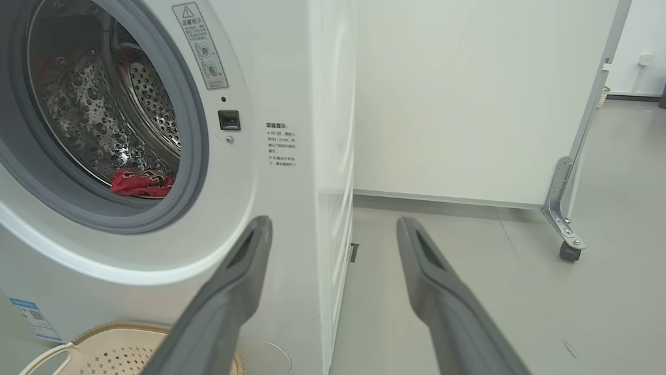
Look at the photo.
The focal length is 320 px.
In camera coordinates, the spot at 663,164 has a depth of 1.43 m.
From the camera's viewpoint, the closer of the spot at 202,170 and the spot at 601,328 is the spot at 202,170.
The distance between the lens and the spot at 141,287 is 0.44 m.
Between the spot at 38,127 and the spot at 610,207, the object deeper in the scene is the spot at 610,207.
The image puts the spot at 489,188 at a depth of 0.96 m.
